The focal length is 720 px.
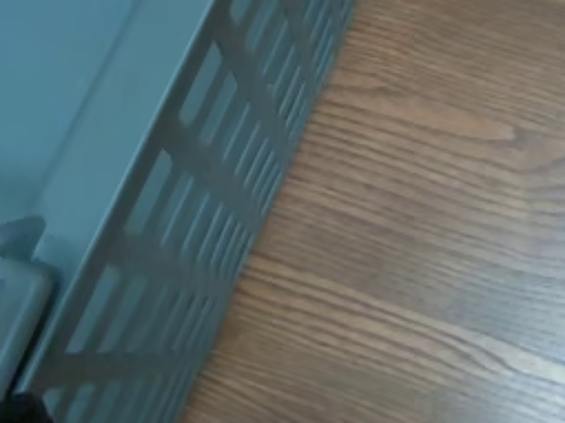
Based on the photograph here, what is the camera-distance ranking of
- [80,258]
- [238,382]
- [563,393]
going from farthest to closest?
[238,382] > [563,393] > [80,258]

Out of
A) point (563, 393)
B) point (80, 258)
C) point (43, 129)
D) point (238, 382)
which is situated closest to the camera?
point (80, 258)

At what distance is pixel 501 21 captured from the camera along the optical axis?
433mm

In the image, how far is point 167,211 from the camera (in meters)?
0.23

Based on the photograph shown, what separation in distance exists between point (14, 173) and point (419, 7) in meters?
0.26

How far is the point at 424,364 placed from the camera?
1.306ft

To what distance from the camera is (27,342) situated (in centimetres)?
14.7

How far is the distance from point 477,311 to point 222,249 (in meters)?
0.16

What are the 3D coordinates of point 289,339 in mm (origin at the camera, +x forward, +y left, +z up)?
(416, -5, -72)

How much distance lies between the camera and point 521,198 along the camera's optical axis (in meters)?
0.41

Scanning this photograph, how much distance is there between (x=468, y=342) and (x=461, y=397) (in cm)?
3.0

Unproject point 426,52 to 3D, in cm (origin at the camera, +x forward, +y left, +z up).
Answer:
(43.8, -9.0, 9.9)

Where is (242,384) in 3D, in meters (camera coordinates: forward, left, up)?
(0.416, 0.020, -0.096)

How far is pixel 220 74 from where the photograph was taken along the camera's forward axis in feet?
0.73

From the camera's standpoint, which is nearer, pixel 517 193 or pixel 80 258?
pixel 80 258

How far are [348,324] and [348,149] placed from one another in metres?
0.10

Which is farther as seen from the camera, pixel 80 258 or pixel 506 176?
pixel 506 176

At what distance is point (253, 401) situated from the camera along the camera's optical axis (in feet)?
1.35

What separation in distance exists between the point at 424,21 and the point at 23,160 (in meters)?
0.25

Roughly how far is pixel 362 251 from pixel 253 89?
0.17 metres

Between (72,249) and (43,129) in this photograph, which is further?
(43,129)

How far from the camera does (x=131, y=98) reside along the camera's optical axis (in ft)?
0.47

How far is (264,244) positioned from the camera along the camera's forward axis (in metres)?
0.43
